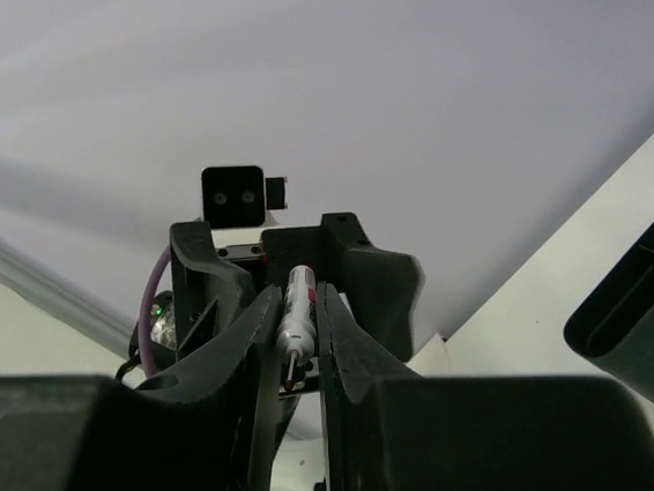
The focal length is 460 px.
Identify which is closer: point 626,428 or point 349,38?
point 626,428

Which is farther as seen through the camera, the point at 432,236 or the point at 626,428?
the point at 432,236

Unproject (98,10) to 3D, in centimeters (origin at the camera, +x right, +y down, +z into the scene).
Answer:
(-27.1, -27.8, 52.5)

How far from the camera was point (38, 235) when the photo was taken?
2.110 ft

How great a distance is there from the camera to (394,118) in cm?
56.8

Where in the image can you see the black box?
(639, 303)

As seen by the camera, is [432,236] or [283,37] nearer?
[283,37]

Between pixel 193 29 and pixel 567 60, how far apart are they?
0.445 metres

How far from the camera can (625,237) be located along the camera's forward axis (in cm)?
47.8

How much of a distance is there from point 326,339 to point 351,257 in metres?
0.132

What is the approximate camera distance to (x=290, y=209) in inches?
24.38

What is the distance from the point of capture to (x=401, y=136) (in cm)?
57.7

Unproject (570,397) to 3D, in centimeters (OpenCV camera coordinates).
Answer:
(1.8, 1.1, 3.3)

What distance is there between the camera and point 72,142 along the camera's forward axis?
58.9cm

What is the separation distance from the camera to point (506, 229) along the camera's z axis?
2.018 feet

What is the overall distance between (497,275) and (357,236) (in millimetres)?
440

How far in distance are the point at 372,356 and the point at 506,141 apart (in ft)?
1.809

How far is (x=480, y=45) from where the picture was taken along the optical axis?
533 millimetres
